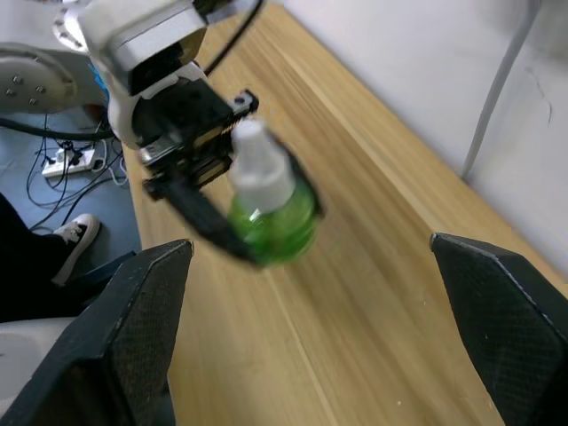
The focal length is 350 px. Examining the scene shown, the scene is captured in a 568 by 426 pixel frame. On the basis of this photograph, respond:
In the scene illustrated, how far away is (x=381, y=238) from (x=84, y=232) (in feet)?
3.617

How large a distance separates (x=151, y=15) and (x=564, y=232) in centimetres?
32.3

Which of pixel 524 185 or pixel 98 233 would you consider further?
pixel 98 233

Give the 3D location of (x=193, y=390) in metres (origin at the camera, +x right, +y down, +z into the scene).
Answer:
(-0.072, 0.142, 0.271)

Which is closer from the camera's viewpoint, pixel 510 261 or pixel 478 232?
pixel 510 261

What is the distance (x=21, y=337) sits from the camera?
12.20 inches

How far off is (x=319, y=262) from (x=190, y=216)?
0.559 ft

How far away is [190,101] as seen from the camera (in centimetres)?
18.3

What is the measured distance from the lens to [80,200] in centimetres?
125.4

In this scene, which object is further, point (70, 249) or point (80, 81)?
point (70, 249)

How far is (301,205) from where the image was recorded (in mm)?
183

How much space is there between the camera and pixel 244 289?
315 millimetres

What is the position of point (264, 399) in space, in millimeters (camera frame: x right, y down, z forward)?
(-15, 143, 260)

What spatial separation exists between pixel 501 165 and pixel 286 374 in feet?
0.832

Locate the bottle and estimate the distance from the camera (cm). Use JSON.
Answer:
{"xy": [267, 209], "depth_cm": 17.2}

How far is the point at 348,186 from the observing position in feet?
1.193

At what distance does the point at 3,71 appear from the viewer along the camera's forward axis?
0.671ft

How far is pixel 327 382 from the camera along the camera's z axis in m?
0.259
